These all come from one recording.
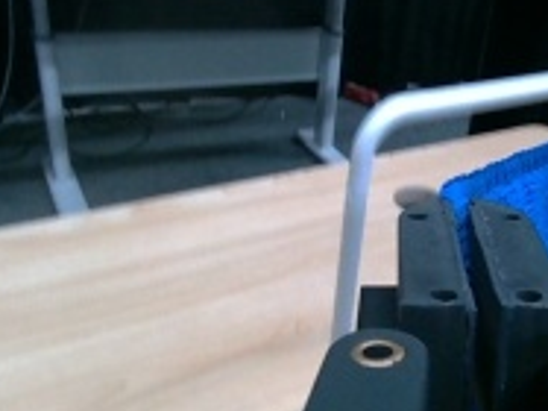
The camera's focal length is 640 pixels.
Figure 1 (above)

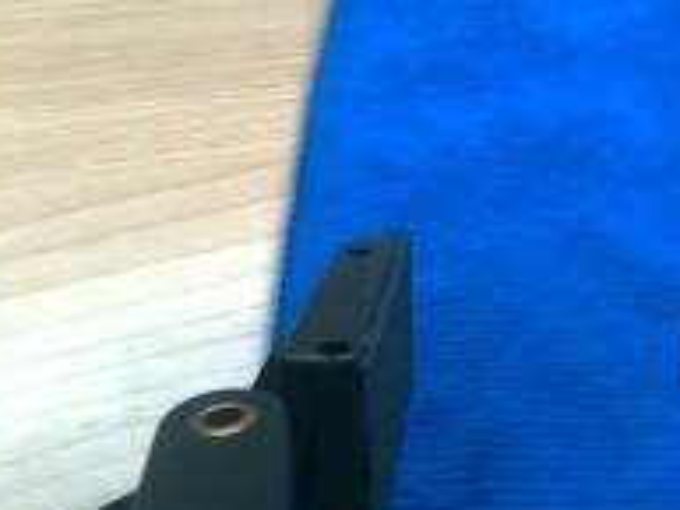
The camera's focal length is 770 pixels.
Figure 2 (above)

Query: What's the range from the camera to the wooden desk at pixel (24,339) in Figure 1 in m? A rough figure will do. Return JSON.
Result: {"result_m": 0.4}
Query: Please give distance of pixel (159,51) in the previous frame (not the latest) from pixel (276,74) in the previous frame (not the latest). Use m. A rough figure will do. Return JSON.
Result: {"result_m": 0.3}
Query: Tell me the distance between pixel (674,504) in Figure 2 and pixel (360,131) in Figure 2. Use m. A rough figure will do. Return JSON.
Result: {"result_m": 0.1}
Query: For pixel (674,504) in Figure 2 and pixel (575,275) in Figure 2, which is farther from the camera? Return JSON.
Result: {"result": "pixel (575,275) in Figure 2"}
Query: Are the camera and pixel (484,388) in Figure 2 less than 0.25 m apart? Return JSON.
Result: {"result": true}
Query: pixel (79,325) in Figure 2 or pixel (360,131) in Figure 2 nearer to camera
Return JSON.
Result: {"result": "pixel (79,325) in Figure 2"}
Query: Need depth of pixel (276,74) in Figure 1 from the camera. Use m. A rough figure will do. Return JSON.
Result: {"result_m": 1.8}
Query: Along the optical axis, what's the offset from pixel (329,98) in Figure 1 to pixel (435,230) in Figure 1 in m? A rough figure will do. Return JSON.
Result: {"result_m": -1.8}
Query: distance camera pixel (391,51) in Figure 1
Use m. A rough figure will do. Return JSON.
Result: {"result_m": 2.4}
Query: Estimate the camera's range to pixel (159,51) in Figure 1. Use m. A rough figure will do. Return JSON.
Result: {"result_m": 1.7}
